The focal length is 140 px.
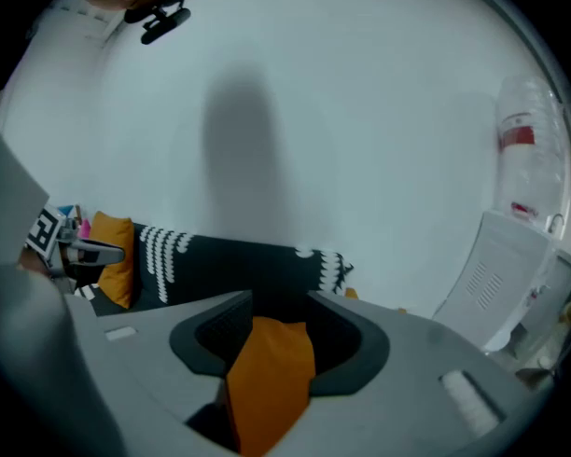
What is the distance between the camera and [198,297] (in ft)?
1.319

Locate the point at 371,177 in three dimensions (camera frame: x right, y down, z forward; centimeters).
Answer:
(21.0, -12.2, 30.0)

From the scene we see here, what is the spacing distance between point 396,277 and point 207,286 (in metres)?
0.601

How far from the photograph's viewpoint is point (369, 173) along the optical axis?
0.977 feet

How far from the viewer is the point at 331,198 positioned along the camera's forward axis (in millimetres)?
335

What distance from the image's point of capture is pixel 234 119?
30.4cm

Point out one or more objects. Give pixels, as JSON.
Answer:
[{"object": "white cabinet", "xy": [507, 276]}]

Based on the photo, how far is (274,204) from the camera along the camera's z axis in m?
0.366

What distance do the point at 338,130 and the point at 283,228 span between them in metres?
0.287

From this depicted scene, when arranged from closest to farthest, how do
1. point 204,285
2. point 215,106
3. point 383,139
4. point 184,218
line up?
point 383,139 < point 215,106 < point 204,285 < point 184,218

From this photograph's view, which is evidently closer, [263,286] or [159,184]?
[263,286]

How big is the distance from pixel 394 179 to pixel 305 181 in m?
0.226

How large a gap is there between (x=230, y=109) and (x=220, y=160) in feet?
0.482

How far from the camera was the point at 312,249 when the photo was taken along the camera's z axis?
38.2 centimetres

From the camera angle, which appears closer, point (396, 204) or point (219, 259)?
point (396, 204)

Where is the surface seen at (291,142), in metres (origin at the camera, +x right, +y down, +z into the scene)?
(0.015, -0.208, 0.306)

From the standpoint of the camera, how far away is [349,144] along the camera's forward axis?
0.929 feet

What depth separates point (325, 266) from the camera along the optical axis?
0.341 metres
